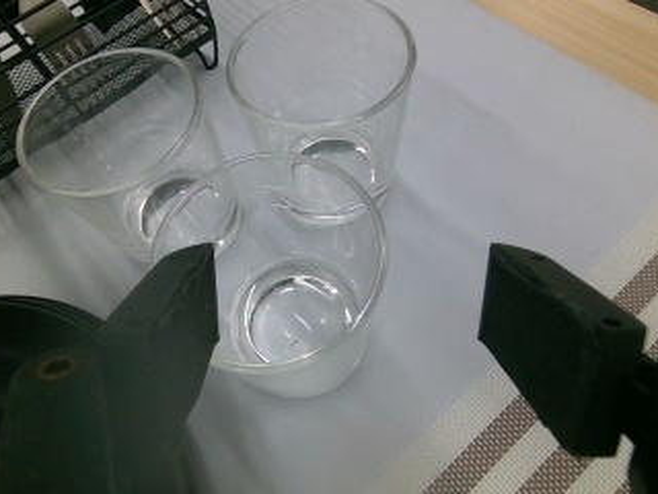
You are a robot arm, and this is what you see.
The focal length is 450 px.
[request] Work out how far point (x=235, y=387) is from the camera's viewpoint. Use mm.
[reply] 200 millimeters
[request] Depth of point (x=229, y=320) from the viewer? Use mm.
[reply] 215 millimeters
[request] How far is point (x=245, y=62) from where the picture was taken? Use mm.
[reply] 183 millimeters
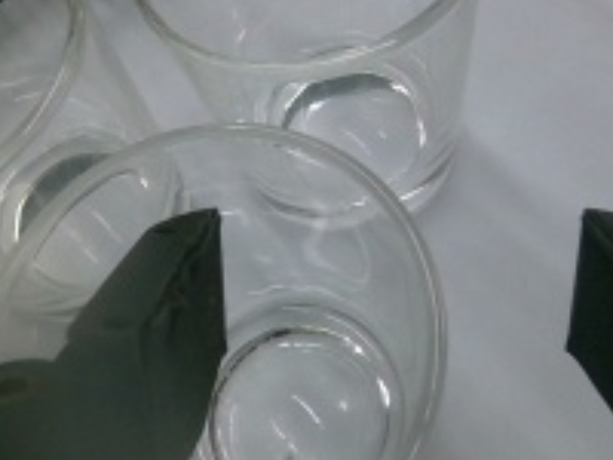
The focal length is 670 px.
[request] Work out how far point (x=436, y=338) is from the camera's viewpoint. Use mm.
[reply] 176 millimeters
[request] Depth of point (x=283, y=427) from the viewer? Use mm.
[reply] 175 millimeters
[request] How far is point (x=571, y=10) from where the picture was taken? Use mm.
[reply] 215 millimeters
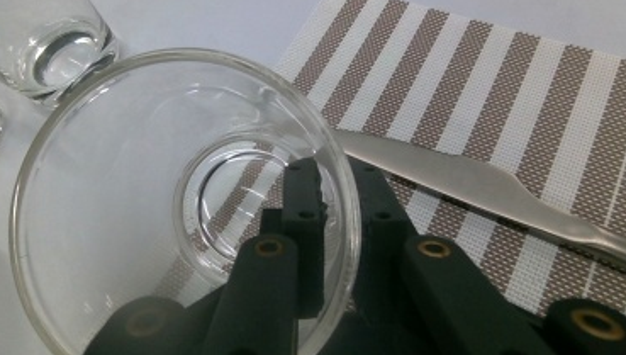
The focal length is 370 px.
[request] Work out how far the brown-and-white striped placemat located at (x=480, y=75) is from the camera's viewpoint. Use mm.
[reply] 179 millimeters
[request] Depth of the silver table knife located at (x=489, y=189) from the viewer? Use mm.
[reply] 155 millimeters
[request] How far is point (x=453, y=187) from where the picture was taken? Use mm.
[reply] 158 millimeters
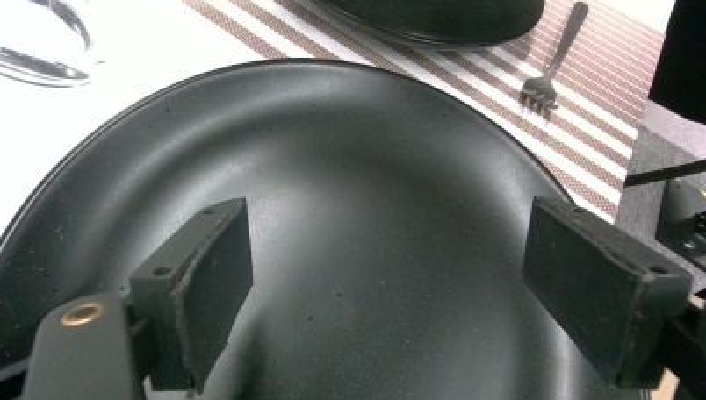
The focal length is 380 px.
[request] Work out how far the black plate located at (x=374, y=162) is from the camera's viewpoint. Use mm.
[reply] 176 millimeters
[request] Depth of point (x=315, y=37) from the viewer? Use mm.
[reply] 238 millimeters
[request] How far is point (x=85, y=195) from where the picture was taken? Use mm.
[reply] 127 millimeters
